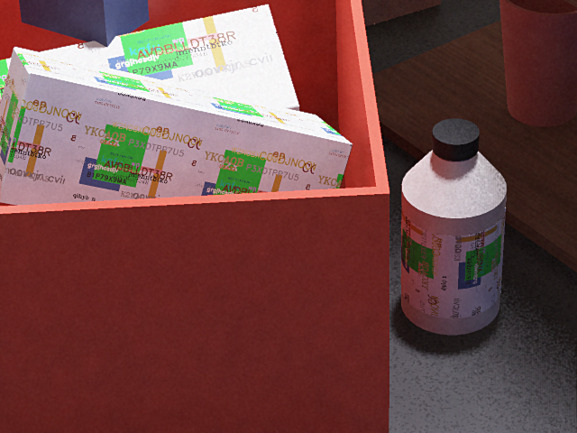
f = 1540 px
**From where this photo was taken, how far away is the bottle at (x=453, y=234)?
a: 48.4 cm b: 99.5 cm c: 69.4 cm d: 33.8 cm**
b: 99.5 cm

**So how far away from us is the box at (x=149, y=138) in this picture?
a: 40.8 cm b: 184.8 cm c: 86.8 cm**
c: 86.8 cm

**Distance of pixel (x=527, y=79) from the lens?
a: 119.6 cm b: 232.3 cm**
a: 119.6 cm

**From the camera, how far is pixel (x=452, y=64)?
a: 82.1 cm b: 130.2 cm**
b: 130.2 cm

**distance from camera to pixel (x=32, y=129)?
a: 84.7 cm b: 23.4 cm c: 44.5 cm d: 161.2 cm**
a: 84.7 cm

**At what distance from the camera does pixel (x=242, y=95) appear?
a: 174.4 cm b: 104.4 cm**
b: 104.4 cm

